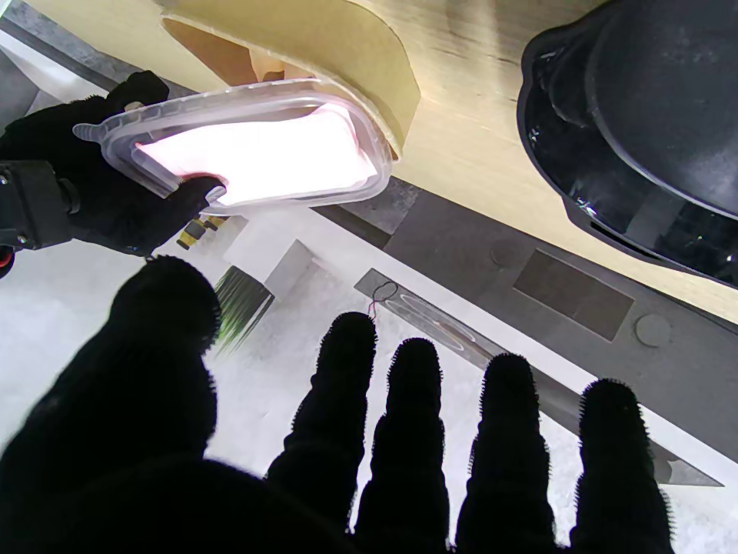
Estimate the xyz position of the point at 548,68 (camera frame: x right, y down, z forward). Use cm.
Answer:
(7.1, -8.3, 16.9)

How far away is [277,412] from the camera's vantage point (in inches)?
20.73

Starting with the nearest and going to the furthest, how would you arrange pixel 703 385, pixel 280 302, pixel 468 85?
pixel 468 85 < pixel 703 385 < pixel 280 302

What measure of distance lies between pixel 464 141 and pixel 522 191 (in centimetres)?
6.8

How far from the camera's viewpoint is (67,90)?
0.789 m

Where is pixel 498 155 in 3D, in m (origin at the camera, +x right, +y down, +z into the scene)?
(0.087, -0.082, 0.287)

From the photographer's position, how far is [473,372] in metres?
0.485

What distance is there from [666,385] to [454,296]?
0.236 meters

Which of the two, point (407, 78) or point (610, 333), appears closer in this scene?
point (407, 78)

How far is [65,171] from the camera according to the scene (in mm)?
262

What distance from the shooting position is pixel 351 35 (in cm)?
21.7

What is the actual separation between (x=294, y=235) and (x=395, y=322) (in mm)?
182

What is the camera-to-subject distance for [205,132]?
0.253m

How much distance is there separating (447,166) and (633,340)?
28.7cm

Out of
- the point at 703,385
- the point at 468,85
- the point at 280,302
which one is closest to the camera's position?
the point at 468,85

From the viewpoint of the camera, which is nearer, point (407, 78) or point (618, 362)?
point (407, 78)

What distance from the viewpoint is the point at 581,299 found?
472 millimetres

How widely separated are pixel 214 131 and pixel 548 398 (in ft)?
1.374

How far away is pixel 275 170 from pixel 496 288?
30.6cm

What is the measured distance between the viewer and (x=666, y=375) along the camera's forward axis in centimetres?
44.0

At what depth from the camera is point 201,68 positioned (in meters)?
0.435

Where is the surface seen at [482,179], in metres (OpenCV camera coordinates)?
(0.092, -0.079, 0.343)

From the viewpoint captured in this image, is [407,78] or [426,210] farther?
[426,210]
